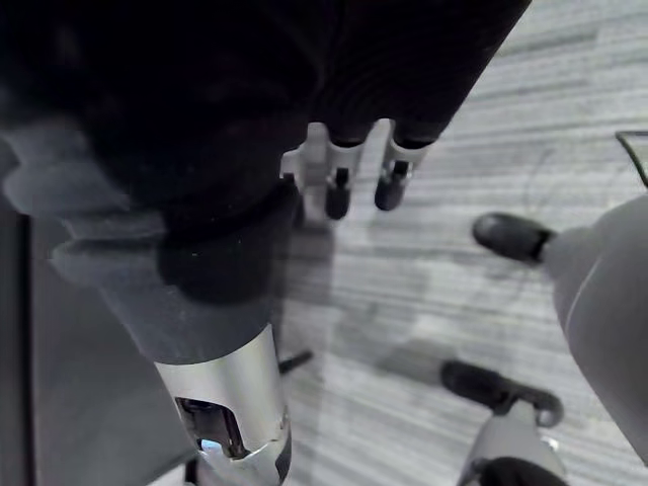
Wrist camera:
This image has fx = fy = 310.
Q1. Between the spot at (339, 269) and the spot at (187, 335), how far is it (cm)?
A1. About 71.2 cm

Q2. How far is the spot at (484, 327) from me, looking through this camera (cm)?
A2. About 58.7 cm

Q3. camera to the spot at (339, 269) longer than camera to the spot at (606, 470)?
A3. Yes

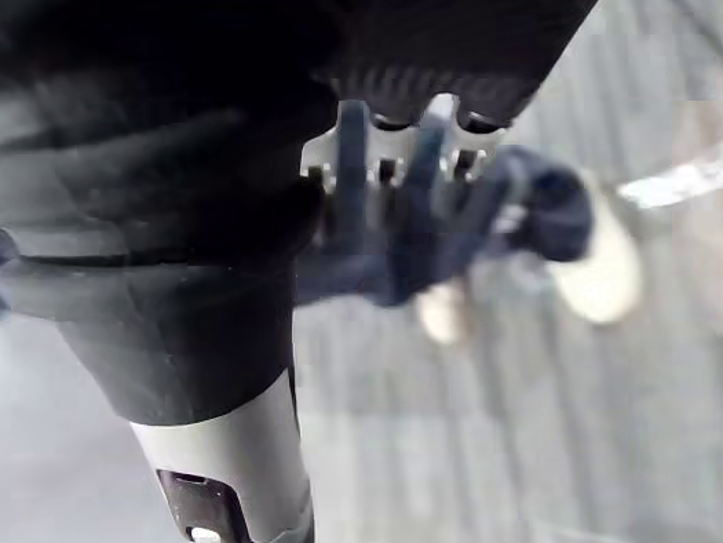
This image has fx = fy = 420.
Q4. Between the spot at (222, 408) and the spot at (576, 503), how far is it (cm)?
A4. About 67.7 cm

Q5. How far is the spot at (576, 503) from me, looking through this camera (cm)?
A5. About 59.3 cm

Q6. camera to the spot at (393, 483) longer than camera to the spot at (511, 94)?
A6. Yes

